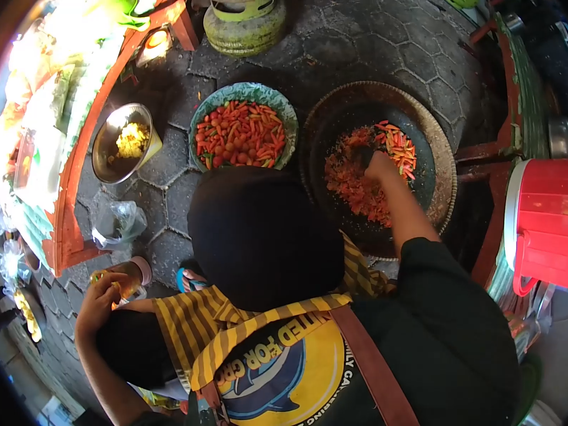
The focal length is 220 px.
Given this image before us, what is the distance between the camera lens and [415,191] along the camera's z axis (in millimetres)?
592

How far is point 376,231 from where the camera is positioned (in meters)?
0.589

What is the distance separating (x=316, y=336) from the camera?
0.663 ft

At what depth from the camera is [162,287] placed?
2.114 ft

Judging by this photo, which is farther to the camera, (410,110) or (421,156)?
(410,110)

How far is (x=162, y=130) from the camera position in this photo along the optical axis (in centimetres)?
59.9

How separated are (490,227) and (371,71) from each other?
0.653m

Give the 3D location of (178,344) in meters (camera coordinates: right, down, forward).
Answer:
(-0.183, 0.220, 0.287)

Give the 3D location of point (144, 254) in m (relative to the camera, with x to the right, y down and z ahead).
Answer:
(-0.481, 0.141, 0.629)

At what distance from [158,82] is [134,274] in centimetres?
64.5

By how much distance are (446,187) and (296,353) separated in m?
0.768

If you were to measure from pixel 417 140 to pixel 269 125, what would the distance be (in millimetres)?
448

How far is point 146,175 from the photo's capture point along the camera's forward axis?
2.011ft

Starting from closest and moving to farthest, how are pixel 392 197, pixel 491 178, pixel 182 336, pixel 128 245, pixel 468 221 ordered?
pixel 182 336 → pixel 392 197 → pixel 491 178 → pixel 128 245 → pixel 468 221

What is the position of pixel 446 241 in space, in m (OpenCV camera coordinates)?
(0.708, 0.126, 0.758)

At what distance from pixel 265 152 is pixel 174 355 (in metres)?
0.518

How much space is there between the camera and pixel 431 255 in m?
0.256

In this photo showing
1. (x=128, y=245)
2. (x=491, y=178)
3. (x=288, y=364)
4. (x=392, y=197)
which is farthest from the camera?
(x=128, y=245)

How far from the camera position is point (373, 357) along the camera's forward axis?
152 millimetres

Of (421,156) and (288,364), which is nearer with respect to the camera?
(288,364)

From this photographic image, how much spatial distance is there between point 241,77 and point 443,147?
753mm

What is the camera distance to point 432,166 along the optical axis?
55.4 cm

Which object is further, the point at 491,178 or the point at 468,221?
the point at 468,221
